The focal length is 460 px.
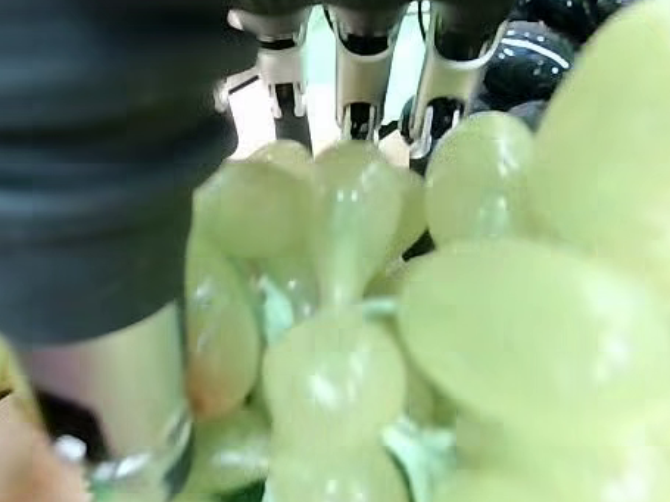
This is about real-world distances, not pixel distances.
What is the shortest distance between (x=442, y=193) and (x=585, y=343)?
0.036 m

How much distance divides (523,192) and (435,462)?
0.046 meters

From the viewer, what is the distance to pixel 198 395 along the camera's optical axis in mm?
82

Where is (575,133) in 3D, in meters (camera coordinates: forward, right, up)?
(0.072, 0.035, 0.017)

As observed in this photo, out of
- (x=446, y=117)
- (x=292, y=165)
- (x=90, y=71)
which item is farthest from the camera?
(x=446, y=117)

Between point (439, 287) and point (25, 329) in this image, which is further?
point (439, 287)

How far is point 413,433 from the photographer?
0.252 ft

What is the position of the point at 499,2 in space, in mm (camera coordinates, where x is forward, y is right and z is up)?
(94, 31, 48)

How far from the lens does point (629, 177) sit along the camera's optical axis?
68 millimetres

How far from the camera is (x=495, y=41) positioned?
0.401 feet

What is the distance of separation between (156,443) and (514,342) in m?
0.056

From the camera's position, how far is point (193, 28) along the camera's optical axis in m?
0.049

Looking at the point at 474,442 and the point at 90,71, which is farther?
the point at 474,442

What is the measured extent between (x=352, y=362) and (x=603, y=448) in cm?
3.6

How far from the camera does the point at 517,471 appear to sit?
0.070 m

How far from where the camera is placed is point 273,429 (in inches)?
3.17

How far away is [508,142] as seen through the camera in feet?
0.270

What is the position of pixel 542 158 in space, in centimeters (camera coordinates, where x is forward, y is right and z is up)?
(7.6, 3.2, 1.4)

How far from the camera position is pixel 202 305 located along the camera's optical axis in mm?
83

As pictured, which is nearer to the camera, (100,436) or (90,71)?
(90,71)

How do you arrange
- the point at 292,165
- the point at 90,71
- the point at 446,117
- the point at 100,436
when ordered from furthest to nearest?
the point at 446,117
the point at 292,165
the point at 100,436
the point at 90,71

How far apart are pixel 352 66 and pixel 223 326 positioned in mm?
87
